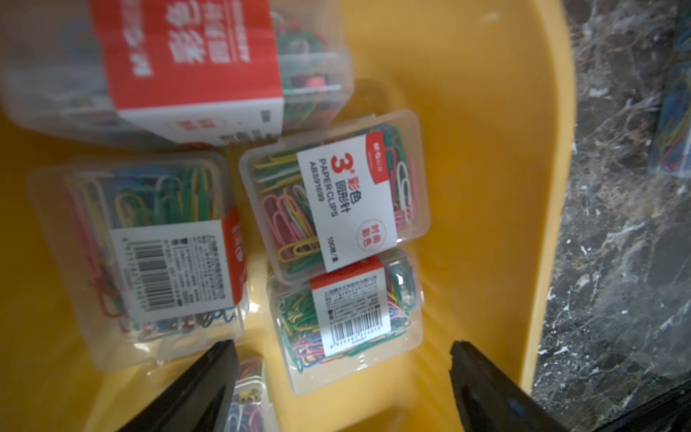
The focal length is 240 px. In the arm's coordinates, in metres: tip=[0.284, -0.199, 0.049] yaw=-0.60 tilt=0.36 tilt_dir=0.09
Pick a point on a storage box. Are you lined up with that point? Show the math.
Storage box: pixel (523, 194)
Spot straight below the gripper: (336, 335)
Error right in the picture ≈ 0.051 m
Error up in the picture ≈ 0.059 m
Picture right, in the arm's axes = (cos(yaw), sin(yaw)) = (cos(-0.60), sin(-0.60)) = (0.825, -0.565)
Picture up, in the arm's axes = (-sin(yaw), cos(yaw)) = (0.565, 0.825)
Move = error right * picture right + error up * picture up = 0.051 * (0.825, -0.565) + 0.059 * (0.565, 0.825) = (0.075, 0.020) m
New position = tip + move = (0.284, -0.199) + (0.075, 0.020) = (0.359, -0.179) m
Length of the move = sqrt(0.075^2 + 0.020^2) = 0.078 m
Lined up (within 0.02 m)? 0.078 >= 0.02, so no
